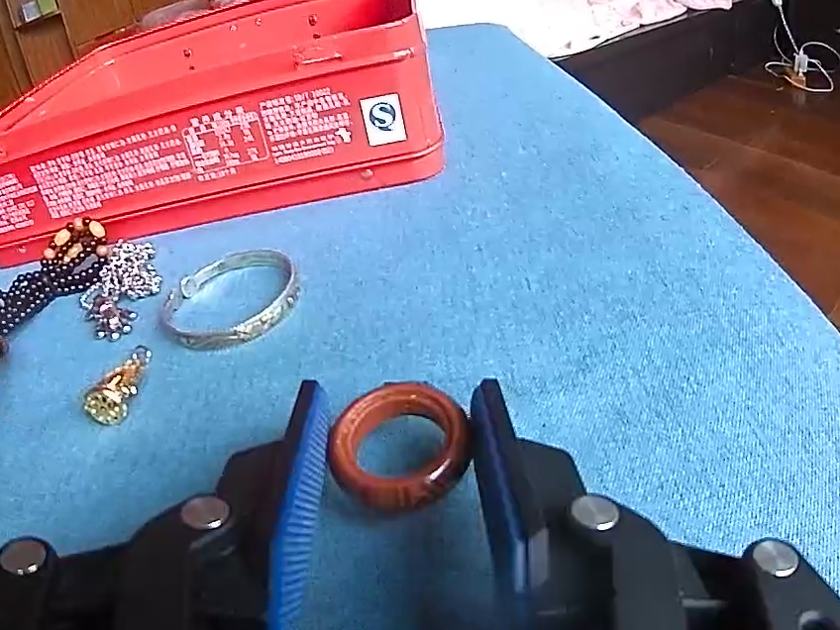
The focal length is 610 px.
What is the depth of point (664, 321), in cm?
15.5
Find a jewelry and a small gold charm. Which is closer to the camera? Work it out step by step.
Jewelry: at (258, 324), depth: about 18.3 cm
Small gold charm: at (109, 396), depth: about 15.8 cm
Compare the depths: 15.8 < 18.3
Answer: small gold charm
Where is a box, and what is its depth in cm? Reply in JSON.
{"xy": [296, 96], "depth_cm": 23.5}
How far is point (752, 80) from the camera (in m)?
1.65
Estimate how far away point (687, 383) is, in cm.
13.5
